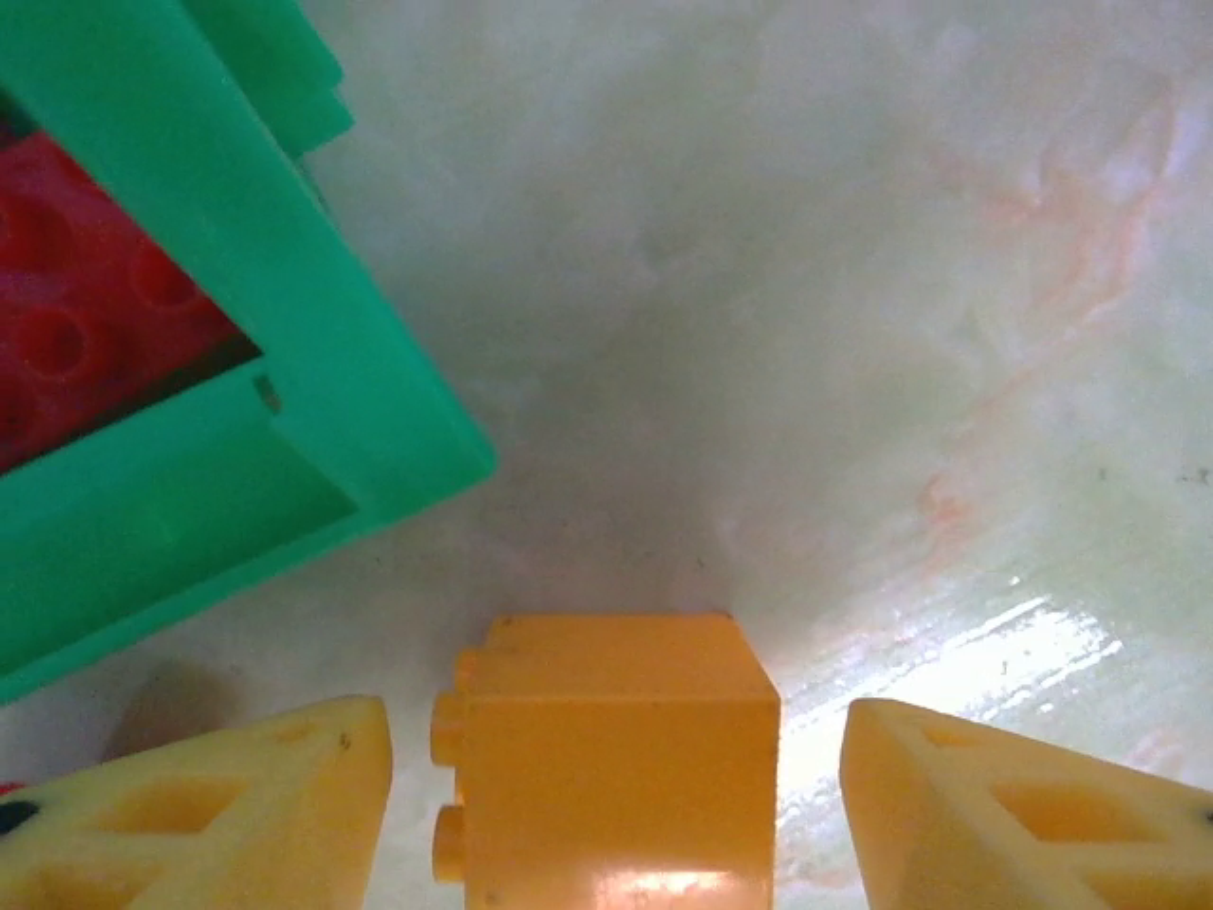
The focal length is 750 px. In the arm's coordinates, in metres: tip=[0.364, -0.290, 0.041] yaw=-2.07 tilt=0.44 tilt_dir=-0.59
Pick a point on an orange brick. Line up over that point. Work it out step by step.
Orange brick: pixel (611, 785)
Spot straight below the gripper: (615, 687)
Error right in the image ~ 0.000 m
Error up in the image ~ -0.010 m
Image right, in the arm's axes = (cos(yaw), sin(yaw)) = (cos(-2.07), sin(-2.07)) = (-0.479, -0.878)
Image up, in the arm's axes = (-sin(yaw), cos(yaw)) = (0.878, -0.479)
Move = error right * image right + error up * image up = 0.000 * (-0.479, -0.878) + (-0.010) * (0.878, -0.479) = (-0.009, 0.005) m
Goal = tip + move = (0.364, -0.290) + (-0.009, 0.005) = (0.355, -0.285) m
Length of the move = sqrt((-0.009)**2 + 0.005**2) = 0.010 m
Lined up before moving (within 0.02 m)? 0.010 < 0.02, so yes
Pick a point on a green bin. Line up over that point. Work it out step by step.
Green bin: pixel (287, 363)
Spot straight below the gripper: (615, 687)
Error right in the image ~ -0.029 m
Error up in the image ~ 0.039 m
Image right, in the arm's axes = (cos(yaw), sin(yaw)) = (cos(-2.07), sin(-2.07)) = (-0.479, -0.878)
Image up, in the arm's axes = (-sin(yaw), cos(yaw)) = (0.878, -0.479)
Move = error right * image right + error up * image up = -0.029 * (-0.479, -0.878) + 0.039 * (0.878, -0.479) = (0.048, 0.007) m
Goal = tip + move = (0.364, -0.290) + (0.048, 0.007) = (0.412, -0.283) m
Length of the move = sqrt(0.048**2 + 0.007**2) = 0.049 m
Lined up before moving (within 0.02 m)? 0.049 >= 0.02, so no
